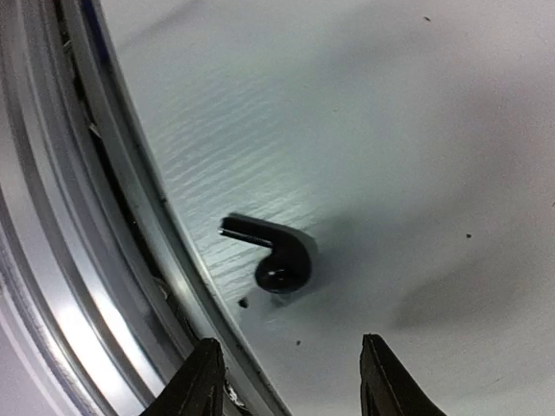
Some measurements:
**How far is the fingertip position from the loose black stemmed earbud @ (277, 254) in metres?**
The distance separating the loose black stemmed earbud @ (277, 254) from the fingertips is 0.032 meters.

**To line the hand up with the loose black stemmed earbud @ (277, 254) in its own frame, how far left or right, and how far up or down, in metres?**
Aligning the claw with the loose black stemmed earbud @ (277, 254) in the gripper's own frame takes 0.004 meters left and 0.026 meters up.

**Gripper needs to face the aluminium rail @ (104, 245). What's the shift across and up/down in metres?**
To center the aluminium rail @ (104, 245) on the tool axis, the gripper moves 0.070 meters left and 0.021 meters up.

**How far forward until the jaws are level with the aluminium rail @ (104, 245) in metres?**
Looking down the gripper's axis, the fingertips are behind the aluminium rail @ (104, 245) by 0.028 meters.

